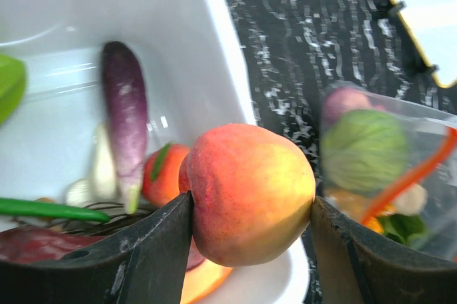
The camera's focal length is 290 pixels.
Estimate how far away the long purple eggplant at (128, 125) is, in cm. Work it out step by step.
Actual size ≈ 15.8 cm
Endpoints: (118, 41), (138, 200)
Size in the image = √((138 − 118)² + (200 − 41)²) = 160 px
Distance from the camera = focal length × actual size / size in the image = 290 × 15.8 / 160 = 28.6 cm
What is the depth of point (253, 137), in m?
0.133
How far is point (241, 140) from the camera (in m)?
0.131
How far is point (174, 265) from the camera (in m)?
0.113
